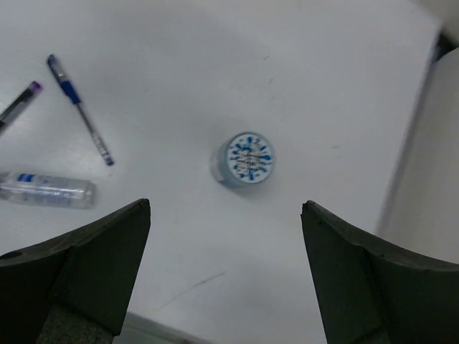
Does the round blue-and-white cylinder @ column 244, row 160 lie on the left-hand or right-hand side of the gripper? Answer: right
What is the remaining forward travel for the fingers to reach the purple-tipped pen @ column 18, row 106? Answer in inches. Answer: 7.1 inches
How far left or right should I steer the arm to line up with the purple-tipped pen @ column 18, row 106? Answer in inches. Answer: left 9.7 inches
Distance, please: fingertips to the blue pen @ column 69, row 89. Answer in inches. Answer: 11.6 inches
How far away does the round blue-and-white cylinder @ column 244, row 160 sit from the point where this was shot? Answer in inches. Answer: 12.9 inches
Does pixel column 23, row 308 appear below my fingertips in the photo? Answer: yes
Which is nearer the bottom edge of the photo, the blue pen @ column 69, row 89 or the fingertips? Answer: the fingertips
